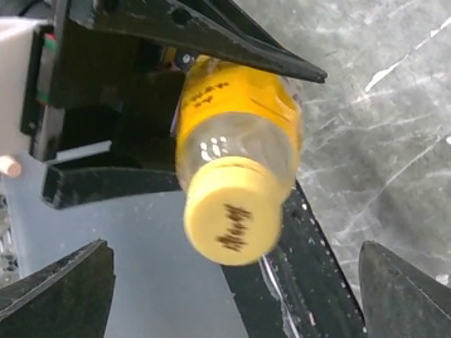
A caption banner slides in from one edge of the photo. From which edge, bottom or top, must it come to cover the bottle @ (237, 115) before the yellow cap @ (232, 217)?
top
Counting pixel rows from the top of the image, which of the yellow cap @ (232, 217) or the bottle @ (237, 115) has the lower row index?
the bottle
